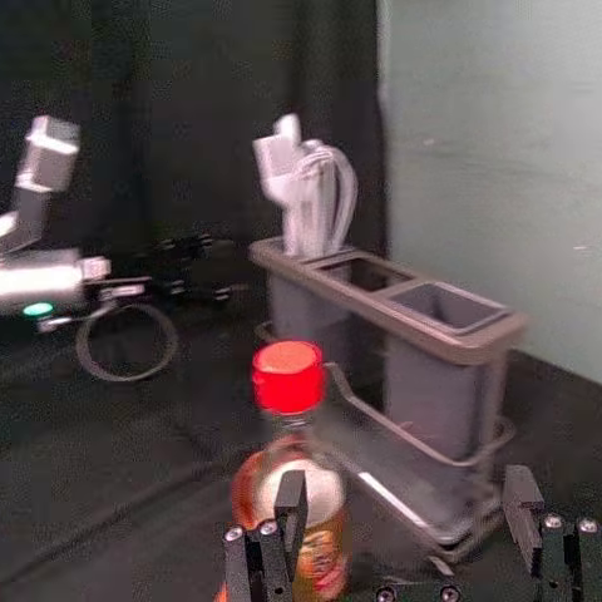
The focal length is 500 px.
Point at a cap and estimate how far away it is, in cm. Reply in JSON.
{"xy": [287, 369], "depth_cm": 21.5}
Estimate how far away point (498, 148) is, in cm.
85.1
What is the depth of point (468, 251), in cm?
96.3
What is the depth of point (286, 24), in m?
0.88
